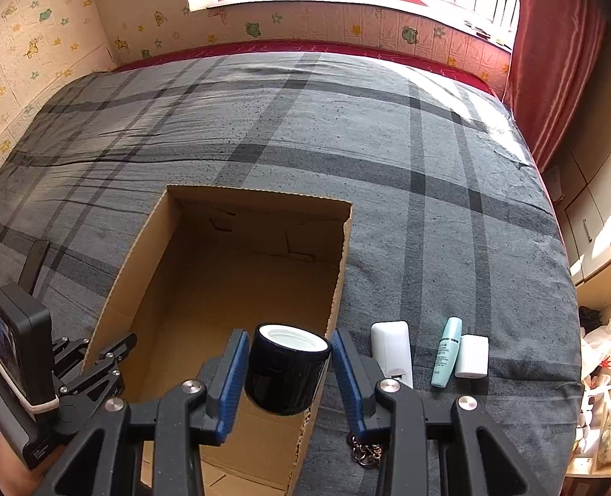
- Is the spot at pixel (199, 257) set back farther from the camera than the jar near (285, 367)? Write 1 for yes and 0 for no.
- 1
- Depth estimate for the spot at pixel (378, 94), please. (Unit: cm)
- I'd say 57.7 centimetres.
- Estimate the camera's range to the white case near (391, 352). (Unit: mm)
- Its depth is about 272 millimetres.
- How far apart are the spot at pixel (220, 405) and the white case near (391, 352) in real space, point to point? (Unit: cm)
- About 24.7 centimetres, straight-line.
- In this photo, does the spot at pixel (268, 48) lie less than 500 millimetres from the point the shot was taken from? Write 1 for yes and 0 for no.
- 0
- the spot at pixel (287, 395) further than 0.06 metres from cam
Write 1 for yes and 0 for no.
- 1
